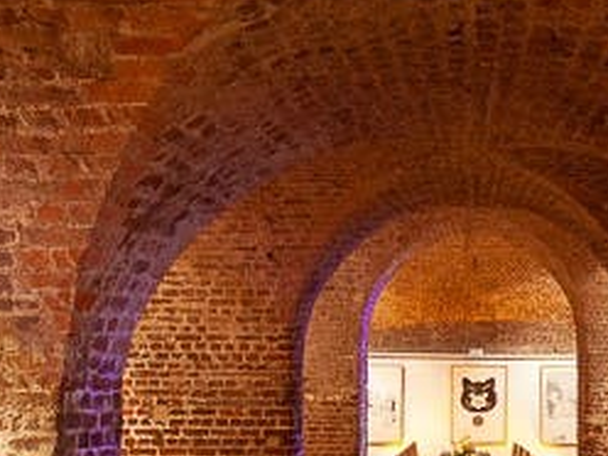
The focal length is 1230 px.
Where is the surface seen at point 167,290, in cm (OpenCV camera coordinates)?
(-112, 52, 1056)

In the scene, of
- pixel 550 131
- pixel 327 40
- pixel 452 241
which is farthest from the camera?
pixel 452 241

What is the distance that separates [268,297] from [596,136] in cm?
463

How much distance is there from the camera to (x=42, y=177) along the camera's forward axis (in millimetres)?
4812

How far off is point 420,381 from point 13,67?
53.6ft

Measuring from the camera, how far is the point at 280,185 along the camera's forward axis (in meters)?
10.2

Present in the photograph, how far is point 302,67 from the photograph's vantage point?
206 inches

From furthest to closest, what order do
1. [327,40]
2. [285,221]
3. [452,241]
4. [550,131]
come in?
[452,241] → [285,221] → [550,131] → [327,40]

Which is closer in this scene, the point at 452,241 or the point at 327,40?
the point at 327,40

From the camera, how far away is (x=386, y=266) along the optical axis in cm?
1456

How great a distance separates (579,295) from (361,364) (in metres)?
2.72

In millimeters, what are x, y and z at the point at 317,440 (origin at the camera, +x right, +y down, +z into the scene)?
(174, 2411, 14130)

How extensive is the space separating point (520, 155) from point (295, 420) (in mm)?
2944

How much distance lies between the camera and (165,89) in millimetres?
4506

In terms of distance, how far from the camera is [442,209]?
1314cm

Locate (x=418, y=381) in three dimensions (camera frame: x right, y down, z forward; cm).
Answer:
(190, 253, 2028)

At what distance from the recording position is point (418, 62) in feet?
18.3

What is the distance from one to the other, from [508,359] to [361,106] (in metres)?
14.4

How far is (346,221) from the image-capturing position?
34.3 feet

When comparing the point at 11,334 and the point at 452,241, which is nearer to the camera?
the point at 11,334

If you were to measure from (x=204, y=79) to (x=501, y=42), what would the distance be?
1.33 m

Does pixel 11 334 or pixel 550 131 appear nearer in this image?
pixel 11 334

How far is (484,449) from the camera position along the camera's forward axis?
1965 centimetres
